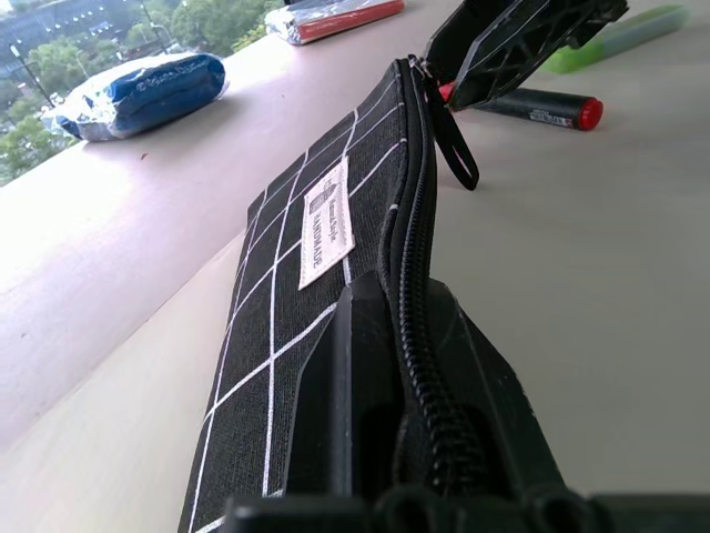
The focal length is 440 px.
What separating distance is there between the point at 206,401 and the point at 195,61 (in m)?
0.432

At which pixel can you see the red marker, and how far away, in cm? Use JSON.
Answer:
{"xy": [541, 108], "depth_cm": 25.6}

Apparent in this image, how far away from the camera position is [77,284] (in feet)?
0.876

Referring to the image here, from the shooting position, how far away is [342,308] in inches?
3.02

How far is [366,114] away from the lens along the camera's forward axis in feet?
0.588

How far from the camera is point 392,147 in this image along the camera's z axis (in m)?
0.142

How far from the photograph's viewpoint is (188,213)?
0.984 feet

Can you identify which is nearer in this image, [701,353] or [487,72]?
[701,353]

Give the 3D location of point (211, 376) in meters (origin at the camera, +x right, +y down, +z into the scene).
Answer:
(-0.058, 0.045, 0.180)

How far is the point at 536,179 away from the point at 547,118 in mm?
59

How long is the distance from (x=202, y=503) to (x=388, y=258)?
8.9 centimetres

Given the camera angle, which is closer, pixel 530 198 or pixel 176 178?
pixel 530 198

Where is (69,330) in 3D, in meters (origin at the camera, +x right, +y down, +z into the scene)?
(-0.151, 0.033, 0.232)

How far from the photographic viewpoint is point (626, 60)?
30.1 centimetres

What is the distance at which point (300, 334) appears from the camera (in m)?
0.126

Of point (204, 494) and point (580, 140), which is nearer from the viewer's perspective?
point (204, 494)

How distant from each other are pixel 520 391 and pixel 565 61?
321mm

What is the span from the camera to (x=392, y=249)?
0.096m
